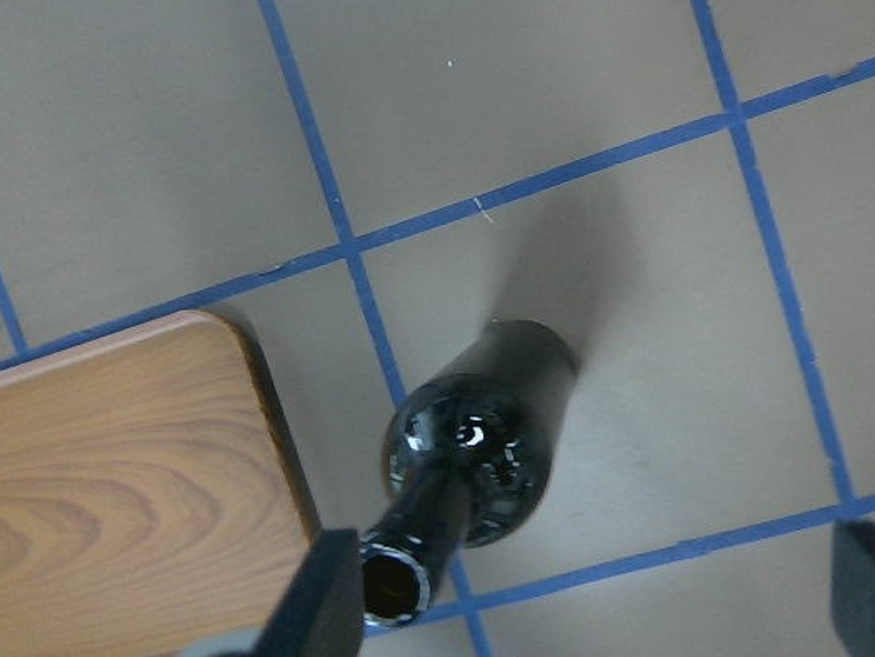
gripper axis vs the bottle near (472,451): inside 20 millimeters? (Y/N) N
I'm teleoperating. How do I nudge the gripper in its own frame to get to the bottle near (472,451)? 36 millimeters to the left, 29 millimeters down, 136 millimeters forward
